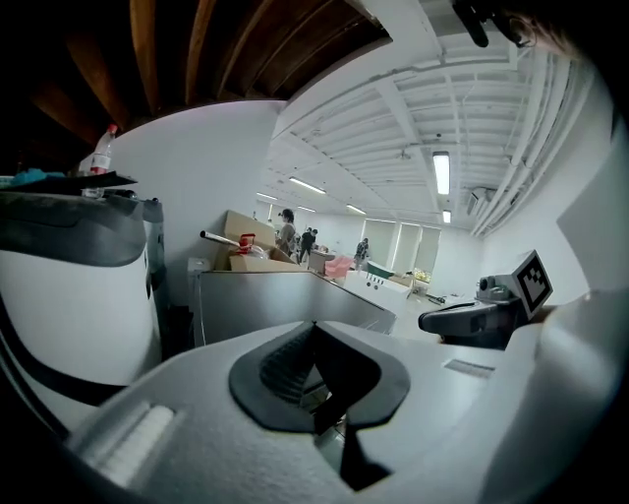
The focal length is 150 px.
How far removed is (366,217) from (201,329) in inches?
236.89

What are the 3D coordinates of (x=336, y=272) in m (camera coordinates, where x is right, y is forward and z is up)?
(0.694, 4.318, -0.669)

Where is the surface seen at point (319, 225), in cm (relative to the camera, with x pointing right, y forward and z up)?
(29.1, 631.2, 101.7)

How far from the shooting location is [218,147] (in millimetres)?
1080

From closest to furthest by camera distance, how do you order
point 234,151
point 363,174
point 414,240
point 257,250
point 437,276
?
point 257,250 → point 234,151 → point 363,174 → point 437,276 → point 414,240

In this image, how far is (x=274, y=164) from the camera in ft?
11.508

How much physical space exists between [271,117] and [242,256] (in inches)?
63.21

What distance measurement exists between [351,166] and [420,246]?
3920 millimetres

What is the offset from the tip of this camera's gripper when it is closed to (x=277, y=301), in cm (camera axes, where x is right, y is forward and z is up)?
(-11.9, 33.3, -11.0)

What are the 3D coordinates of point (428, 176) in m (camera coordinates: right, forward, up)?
(1.915, 1.964, 1.216)

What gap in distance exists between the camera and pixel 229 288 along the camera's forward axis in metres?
0.441

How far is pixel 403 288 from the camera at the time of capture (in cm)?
309.7

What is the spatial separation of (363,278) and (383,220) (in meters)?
2.971

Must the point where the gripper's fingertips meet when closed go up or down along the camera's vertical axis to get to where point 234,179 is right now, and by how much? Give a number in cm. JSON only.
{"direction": "up", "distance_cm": 74.9}

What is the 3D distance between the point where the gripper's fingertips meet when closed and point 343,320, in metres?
0.347

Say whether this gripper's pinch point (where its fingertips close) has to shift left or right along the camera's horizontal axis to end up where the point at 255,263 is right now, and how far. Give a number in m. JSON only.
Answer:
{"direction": "left", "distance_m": 0.352}

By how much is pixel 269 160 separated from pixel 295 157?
2.552ft

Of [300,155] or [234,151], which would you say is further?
[300,155]

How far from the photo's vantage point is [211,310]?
1.008 ft

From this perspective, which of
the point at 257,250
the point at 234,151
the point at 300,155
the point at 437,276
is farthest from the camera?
the point at 437,276

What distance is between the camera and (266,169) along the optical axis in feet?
12.803

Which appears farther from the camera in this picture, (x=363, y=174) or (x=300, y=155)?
(x=363, y=174)

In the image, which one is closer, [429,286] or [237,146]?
[237,146]

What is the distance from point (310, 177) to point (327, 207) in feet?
5.603

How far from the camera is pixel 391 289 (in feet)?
9.798

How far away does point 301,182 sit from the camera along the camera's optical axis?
12.025 feet

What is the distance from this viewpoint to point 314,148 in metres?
2.470
